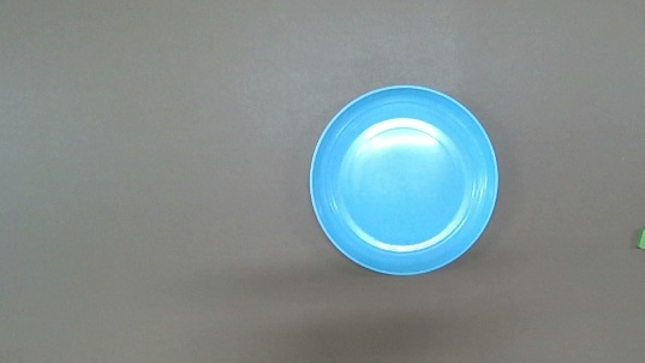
**Quick one: depth of the blue plate? Report lengths in cm. Just the number.**
50.7

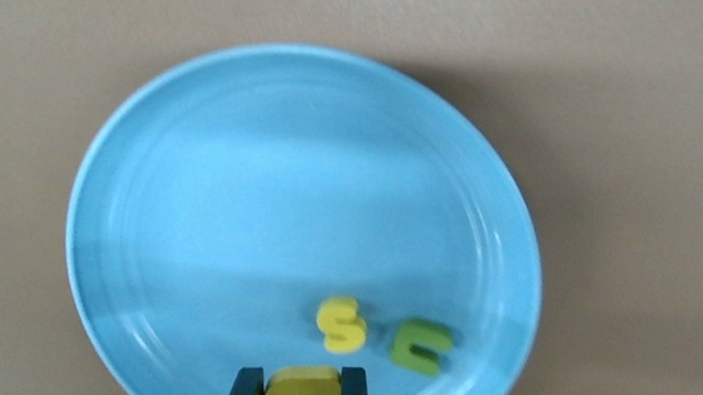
**Quick one: depth of the dark green letter? Report lengths in cm. Just the number.**
23.3

